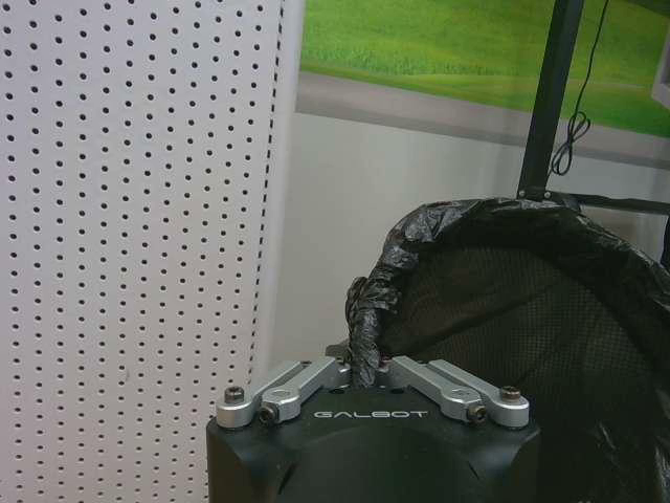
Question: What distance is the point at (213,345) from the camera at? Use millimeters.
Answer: 409 millimeters

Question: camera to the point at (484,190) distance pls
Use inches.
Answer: 41.0 inches

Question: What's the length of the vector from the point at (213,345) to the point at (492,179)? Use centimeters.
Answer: 87.0 centimeters

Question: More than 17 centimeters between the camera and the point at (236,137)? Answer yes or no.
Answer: Yes

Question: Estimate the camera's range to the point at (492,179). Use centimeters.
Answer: 104.6 centimeters

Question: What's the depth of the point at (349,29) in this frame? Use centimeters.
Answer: 88.2 centimeters

